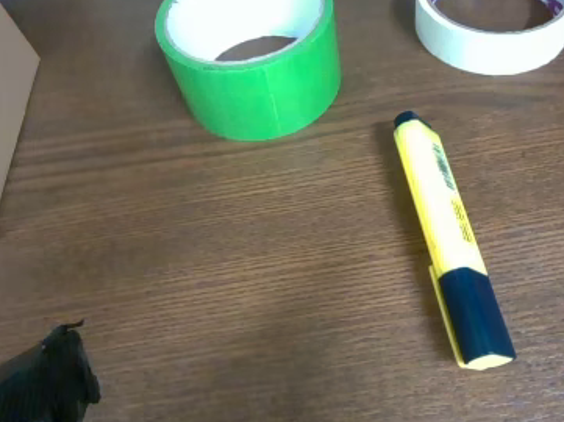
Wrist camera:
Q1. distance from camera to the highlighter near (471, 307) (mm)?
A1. 182 mm

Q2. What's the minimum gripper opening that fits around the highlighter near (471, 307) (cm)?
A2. 1.9 cm

